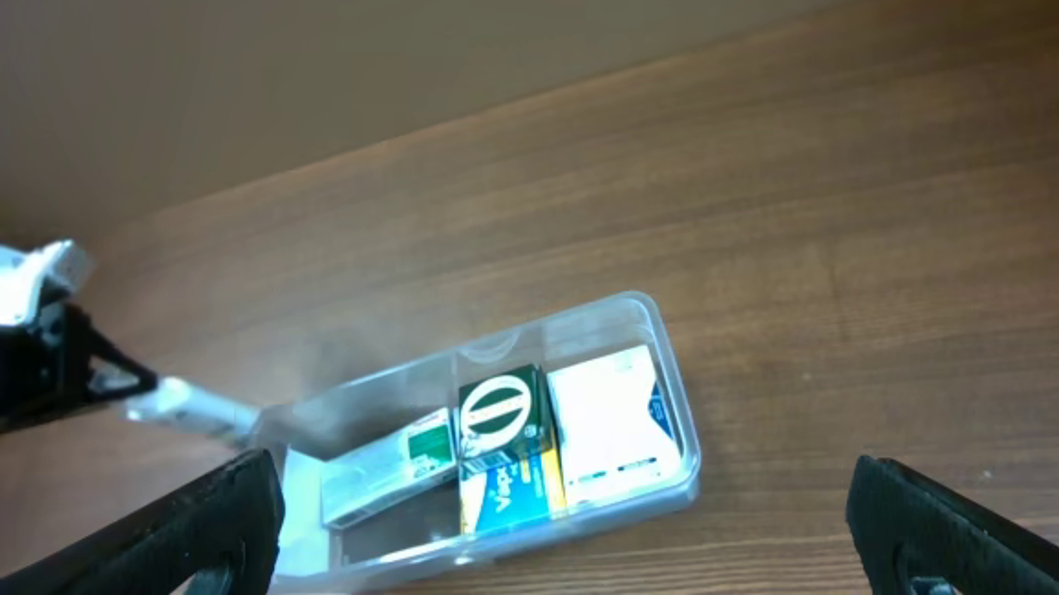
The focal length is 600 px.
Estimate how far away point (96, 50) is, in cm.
64.2
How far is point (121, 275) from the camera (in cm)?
78.5
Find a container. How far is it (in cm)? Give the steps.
Position in the image: (315, 566)
Opposite edges: (436, 353), (498, 556)
Size in pixels = sqrt((498 - 436)**2 + (556 - 353)**2) = 212 px
Real size ~ 15.2 cm
Distance from the camera = focal length * real size / size in pixels = 600 * 15.2 / 212 = 43.0 cm
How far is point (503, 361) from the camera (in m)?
0.457
